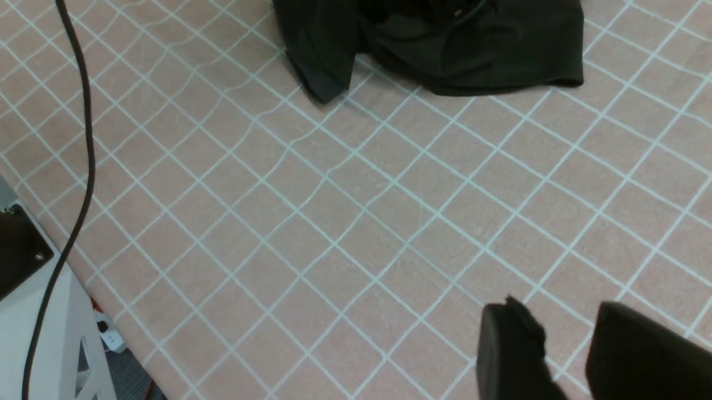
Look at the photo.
Question: What's the distance from my viewpoint to the spot at pixel (x=95, y=285)?
[A] 43.5 cm
[B] 23.5 cm
Answer: [A] 43.5 cm

Question: How far does the camera sit from the spot at pixel (x=103, y=161)?
[A] 23.1 cm
[B] 48.5 cm
[C] 101.6 cm
[D] 213.1 cm
Answer: [B] 48.5 cm

Question: distance camera the spot at pixel (x=199, y=259)
[A] 21.2 cm
[B] 10.6 cm
[C] 42.6 cm
Answer: [C] 42.6 cm

